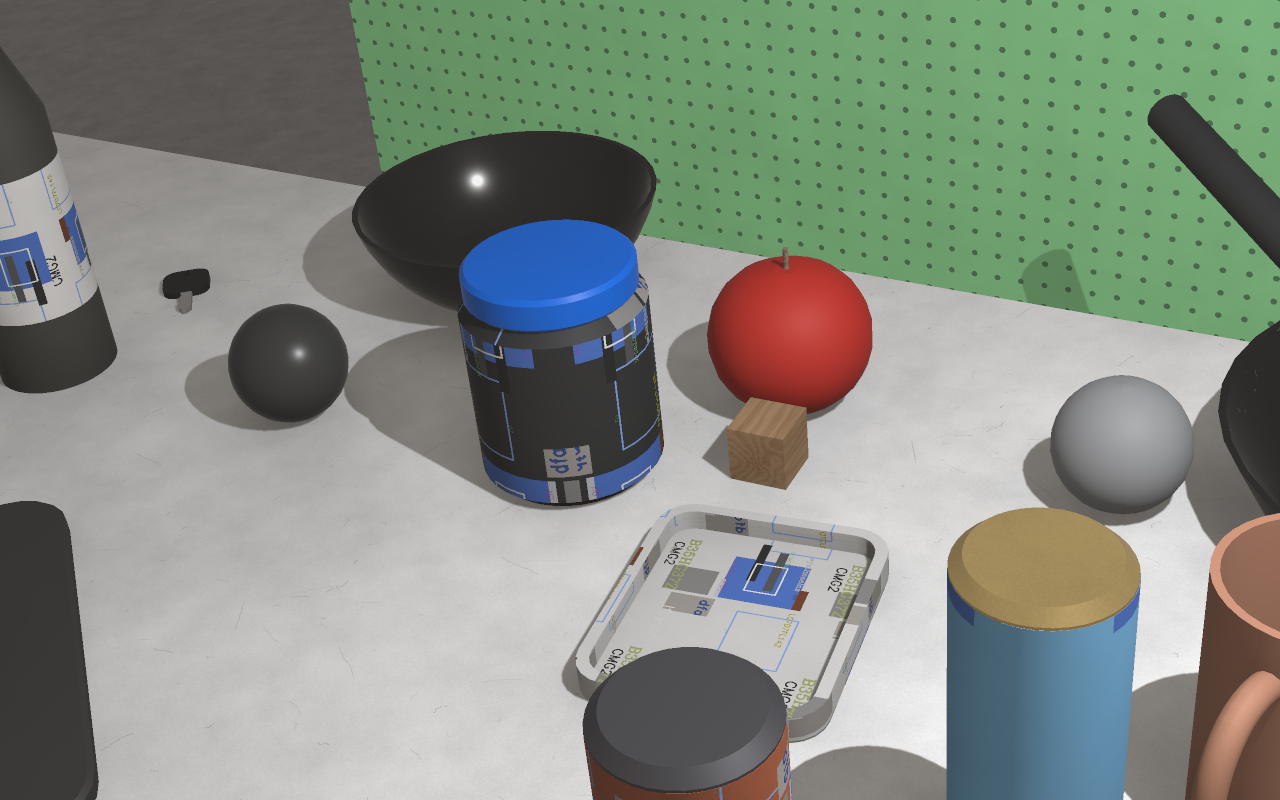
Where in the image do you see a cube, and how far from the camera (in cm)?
(768,443), 73.6 cm

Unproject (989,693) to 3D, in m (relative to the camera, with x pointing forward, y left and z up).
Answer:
(0.482, -0.098, -0.082)

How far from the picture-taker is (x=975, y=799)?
0.509 m

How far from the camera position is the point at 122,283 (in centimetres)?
97.2

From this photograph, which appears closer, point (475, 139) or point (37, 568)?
point (37, 568)

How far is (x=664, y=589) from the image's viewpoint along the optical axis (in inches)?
27.22

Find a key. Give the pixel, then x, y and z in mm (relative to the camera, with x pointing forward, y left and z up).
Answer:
(186,286), at (953, 252, 63)

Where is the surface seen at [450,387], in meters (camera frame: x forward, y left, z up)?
(0.844, 0.093, 0.006)

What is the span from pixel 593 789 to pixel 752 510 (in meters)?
0.299

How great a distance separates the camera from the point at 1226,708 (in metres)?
0.495

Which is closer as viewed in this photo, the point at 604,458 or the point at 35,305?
the point at 604,458

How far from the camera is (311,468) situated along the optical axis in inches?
31.29

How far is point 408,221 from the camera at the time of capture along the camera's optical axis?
0.941 metres

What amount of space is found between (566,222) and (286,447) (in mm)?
179

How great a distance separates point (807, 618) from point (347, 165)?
287.8 cm

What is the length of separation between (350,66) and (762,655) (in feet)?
11.181

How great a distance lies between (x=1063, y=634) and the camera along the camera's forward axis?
0.462 metres

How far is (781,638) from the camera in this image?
66.0 cm

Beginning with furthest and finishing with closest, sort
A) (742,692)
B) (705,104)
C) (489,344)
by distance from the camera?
(705,104) > (489,344) > (742,692)
